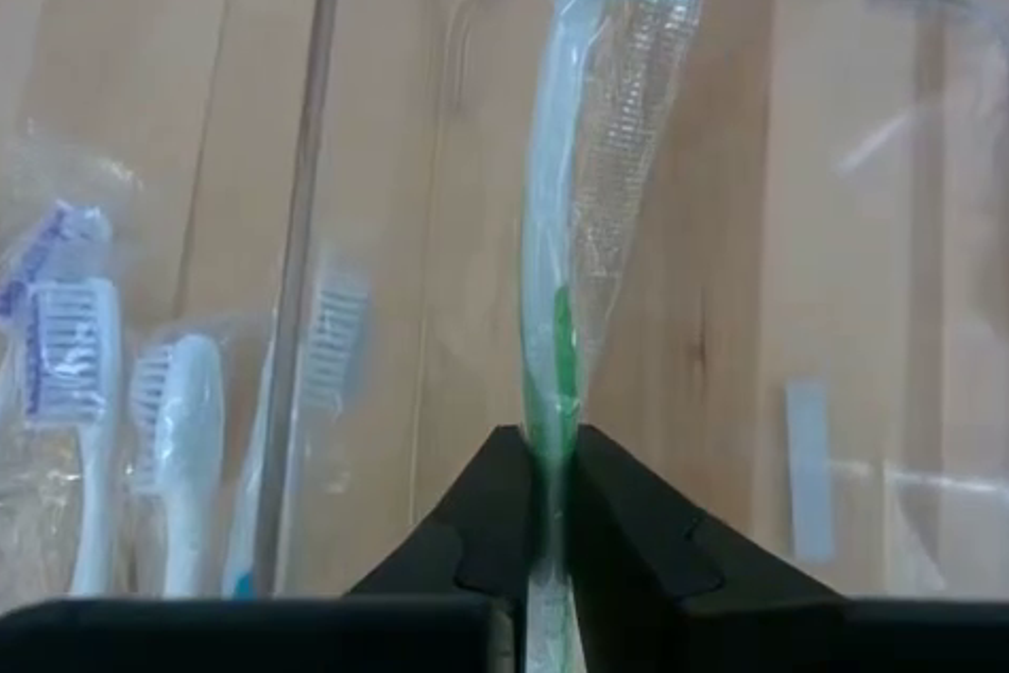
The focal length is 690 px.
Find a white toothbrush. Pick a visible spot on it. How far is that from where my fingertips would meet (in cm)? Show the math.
Where the fingertips would meet: at (554, 456), depth ≈ 11.0 cm
White toothbrush: at (177, 395), depth ≈ 14.6 cm
Ahead = object depth - fingertip depth = 14.6 - 11.0 = 3.6 cm
Right of the fingertips ≈ -7.7 cm
Down from the fingertips ≈ -0.6 cm
Distance = √(ahead² + right² + down²) = √(3.6² + (-7.7)² + (-0.6)²) = 8.5 cm
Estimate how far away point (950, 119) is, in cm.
16.4
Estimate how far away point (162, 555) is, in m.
0.142
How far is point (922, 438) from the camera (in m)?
0.154
